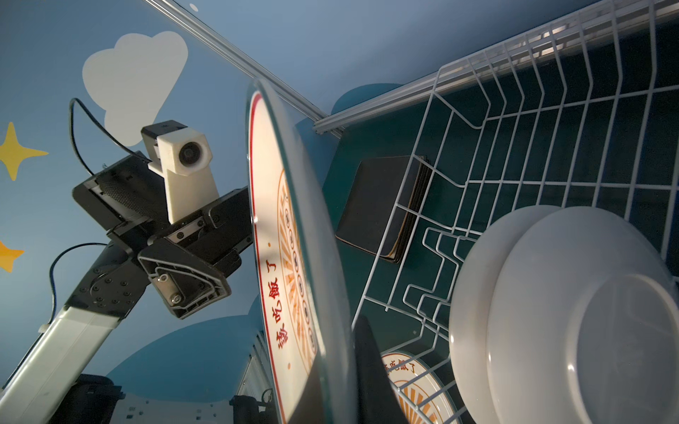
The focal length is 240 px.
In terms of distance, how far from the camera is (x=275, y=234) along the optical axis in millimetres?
169

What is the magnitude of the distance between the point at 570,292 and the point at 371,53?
510 mm

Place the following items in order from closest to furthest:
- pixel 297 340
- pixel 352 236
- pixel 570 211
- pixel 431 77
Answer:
pixel 297 340 → pixel 570 211 → pixel 431 77 → pixel 352 236

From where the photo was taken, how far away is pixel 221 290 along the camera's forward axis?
20.4 centimetres

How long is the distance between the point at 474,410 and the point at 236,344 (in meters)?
0.804

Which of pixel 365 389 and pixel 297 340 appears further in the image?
pixel 297 340

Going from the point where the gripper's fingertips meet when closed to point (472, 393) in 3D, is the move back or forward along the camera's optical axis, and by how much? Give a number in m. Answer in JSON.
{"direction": "forward", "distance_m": 0.084}

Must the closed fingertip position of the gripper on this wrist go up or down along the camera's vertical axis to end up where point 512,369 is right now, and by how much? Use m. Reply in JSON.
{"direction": "down", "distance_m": 0.059}

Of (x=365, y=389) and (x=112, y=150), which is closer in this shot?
(x=365, y=389)

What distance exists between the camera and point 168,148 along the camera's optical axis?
0.651 ft

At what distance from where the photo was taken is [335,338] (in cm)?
6.5

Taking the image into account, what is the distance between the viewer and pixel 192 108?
0.668 metres

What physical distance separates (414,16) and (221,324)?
906 millimetres

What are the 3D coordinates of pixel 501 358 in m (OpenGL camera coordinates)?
(0.112, -0.104, -0.165)

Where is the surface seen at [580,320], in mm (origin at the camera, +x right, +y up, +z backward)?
(162, -77, -160)

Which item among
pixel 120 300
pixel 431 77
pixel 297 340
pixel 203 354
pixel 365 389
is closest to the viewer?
pixel 365 389

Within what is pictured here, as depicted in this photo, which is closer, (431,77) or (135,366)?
(431,77)

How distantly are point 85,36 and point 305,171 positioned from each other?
2.702 ft

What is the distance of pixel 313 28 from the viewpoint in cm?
51.9

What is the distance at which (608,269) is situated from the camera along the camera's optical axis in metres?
0.168

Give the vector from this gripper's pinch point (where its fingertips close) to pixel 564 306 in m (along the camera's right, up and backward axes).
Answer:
(0.154, -0.019, -0.068)

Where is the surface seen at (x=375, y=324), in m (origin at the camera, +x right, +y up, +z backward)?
(0.069, -0.226, -0.456)

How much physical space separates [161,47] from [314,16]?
44.1cm

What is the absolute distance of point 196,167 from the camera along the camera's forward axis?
0.212m

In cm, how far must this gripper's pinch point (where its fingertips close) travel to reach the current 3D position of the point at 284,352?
10.0

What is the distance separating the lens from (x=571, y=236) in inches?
6.93

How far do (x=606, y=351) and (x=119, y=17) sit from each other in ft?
3.213
